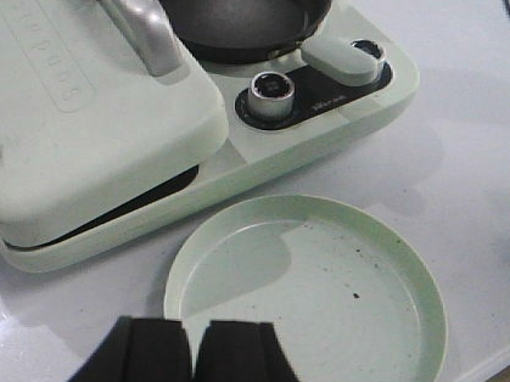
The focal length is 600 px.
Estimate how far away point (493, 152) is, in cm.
50.4
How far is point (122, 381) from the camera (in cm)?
9.2
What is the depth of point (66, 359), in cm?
39.4
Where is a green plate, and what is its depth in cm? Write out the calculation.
Position in the image: (312, 315)
Endpoints: (191, 235), (437, 375)
Size in pixels = sqrt((437 - 191)^2 + (375 - 235)^2) = 283 px
True size: about 18.4 cm
Depth = focal length * true size / size in pixels = 600 * 18.4 / 283 = 39.0 cm
